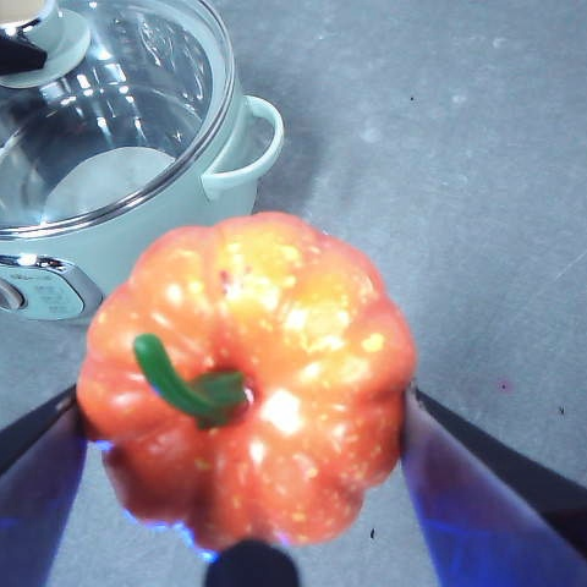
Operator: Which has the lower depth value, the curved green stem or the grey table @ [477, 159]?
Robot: The curved green stem
